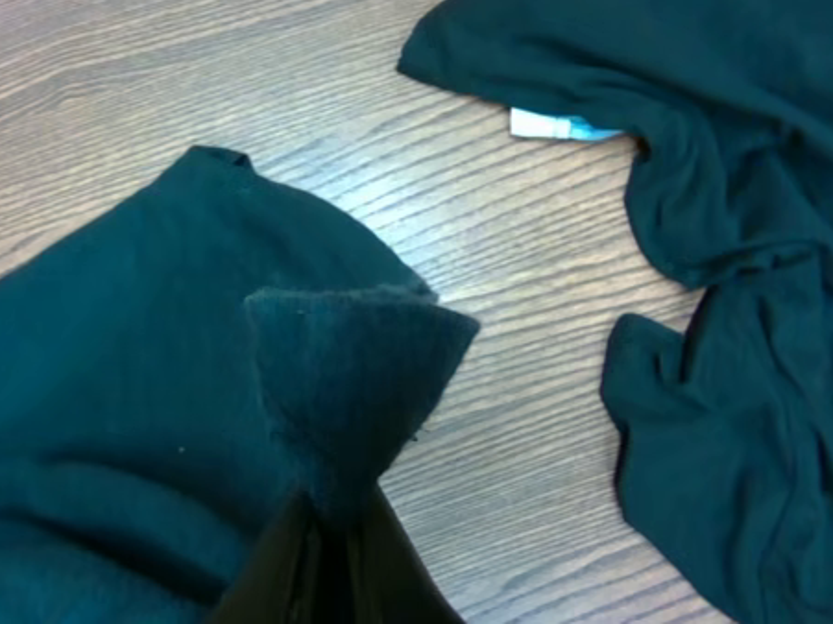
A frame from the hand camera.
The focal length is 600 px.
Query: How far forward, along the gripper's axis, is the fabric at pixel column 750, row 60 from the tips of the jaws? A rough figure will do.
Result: 11 inches.
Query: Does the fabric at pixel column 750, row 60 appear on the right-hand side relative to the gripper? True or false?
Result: true
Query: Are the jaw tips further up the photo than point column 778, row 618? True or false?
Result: True.
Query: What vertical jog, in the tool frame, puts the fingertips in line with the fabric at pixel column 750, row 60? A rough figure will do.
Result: Up 2 inches.
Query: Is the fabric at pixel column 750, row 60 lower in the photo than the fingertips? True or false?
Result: False.
